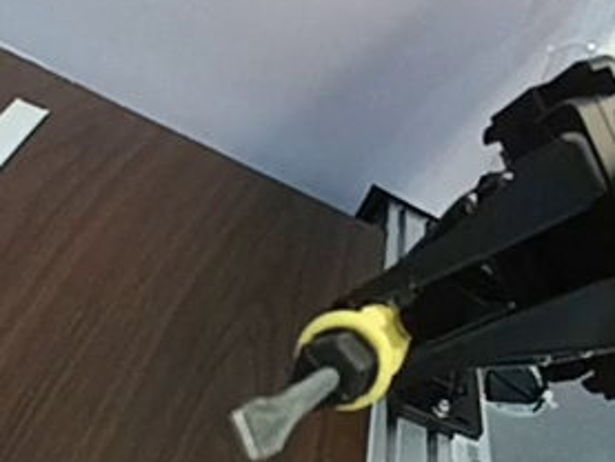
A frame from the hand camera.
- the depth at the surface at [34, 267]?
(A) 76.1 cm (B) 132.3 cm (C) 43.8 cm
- (C) 43.8 cm
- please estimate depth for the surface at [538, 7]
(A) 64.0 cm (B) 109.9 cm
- (A) 64.0 cm
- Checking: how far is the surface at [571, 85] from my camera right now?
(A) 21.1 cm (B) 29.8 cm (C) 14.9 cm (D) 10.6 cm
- (A) 21.1 cm
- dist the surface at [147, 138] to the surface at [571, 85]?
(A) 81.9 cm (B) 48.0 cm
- (B) 48.0 cm
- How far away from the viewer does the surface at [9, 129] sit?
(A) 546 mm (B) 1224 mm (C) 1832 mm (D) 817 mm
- (A) 546 mm
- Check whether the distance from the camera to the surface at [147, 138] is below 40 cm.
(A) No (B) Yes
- (A) No
